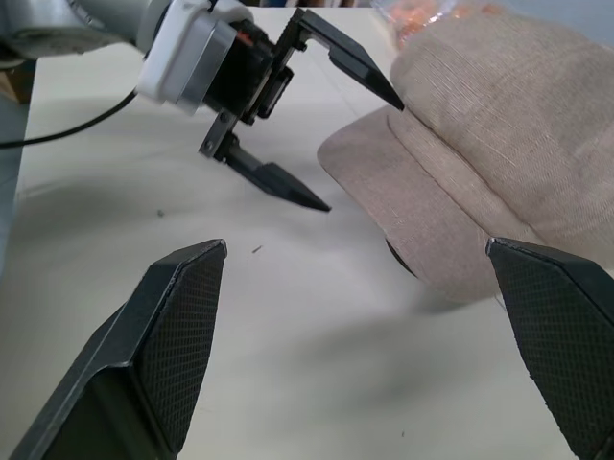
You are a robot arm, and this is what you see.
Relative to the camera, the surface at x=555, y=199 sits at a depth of 18.0 centimetres.
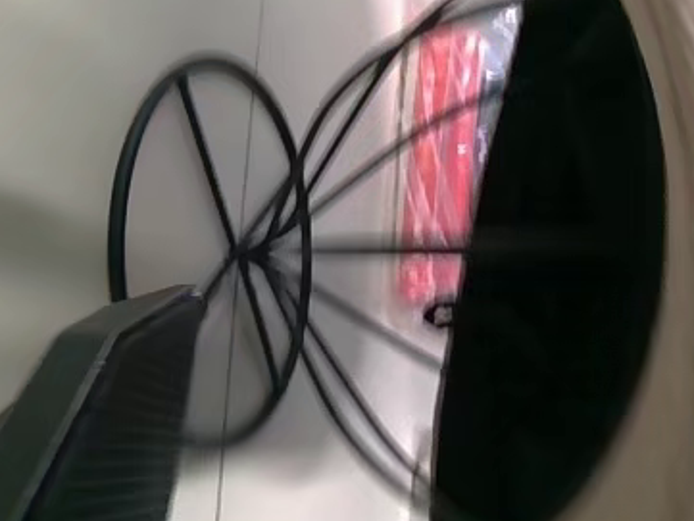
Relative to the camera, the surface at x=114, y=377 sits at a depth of 7.1 centimetres.
